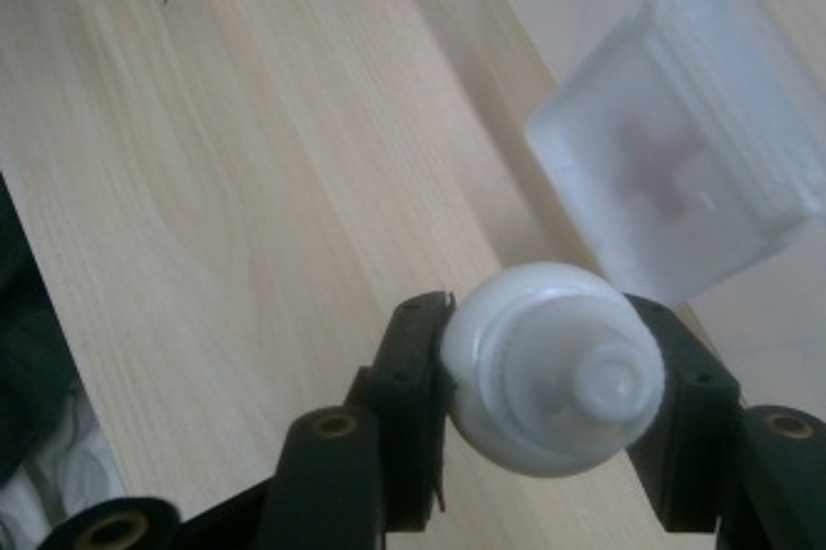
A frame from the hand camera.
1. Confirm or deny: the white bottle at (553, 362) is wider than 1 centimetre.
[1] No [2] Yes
2
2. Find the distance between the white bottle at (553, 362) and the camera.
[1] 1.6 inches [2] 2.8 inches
2
